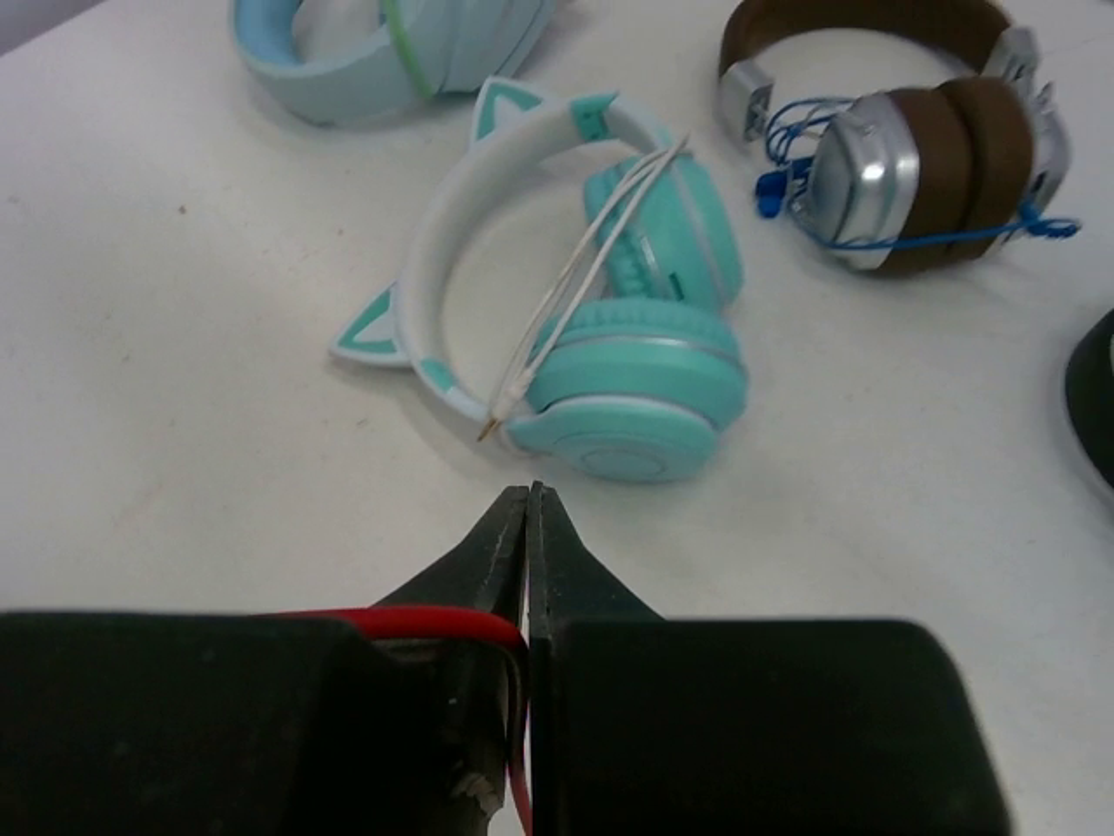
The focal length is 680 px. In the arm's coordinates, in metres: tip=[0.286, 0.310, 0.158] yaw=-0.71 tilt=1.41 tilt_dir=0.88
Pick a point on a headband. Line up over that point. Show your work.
Headband: pixel (519, 126)
Going straight down, the gripper lands at: (575, 646)
Error right in the picture ~ -0.023 m
Error up in the picture ~ 0.241 m
Picture right, in the arm's axes = (cos(yaw), sin(yaw)) = (cos(-0.71), sin(-0.71)) = (0.758, -0.652)
Picture up, in the arm's axes = (-sin(yaw), cos(yaw)) = (0.652, 0.758)
Move = error right * picture right + error up * picture up = -0.023 * (0.758, -0.652) + 0.241 * (0.652, 0.758) = (0.140, 0.198) m
Goal = tip + move = (0.286, 0.310) + (0.140, 0.198) = (0.426, 0.508) m
Length of the move = sqrt(0.140**2 + 0.198**2) = 0.242 m
Already lined up (within 0.02 m)? 0.242 >= 0.02, so no
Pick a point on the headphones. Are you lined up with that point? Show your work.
Headphones: pixel (632, 391)
Going straight down, the gripper lands at: (575, 646)
Error right in the picture ~ 0.026 m
Error up in the picture ~ 0.070 m
Picture right, in the arm's axes = (cos(yaw), sin(yaw)) = (cos(-0.71), sin(-0.71)) = (0.758, -0.652)
Picture up, in the arm's axes = (-sin(yaw), cos(yaw)) = (0.652, 0.758)
Move = error right * picture right + error up * picture up = 0.026 * (0.758, -0.652) + 0.070 * (0.652, 0.758) = (0.065, 0.036) m
Goal = tip + move = (0.286, 0.310) + (0.065, 0.036) = (0.351, 0.346) m
Length of the move = sqrt(0.065**2 + 0.036**2) = 0.074 m
Lined up (within 0.02 m)? 0.074 >= 0.02, so no
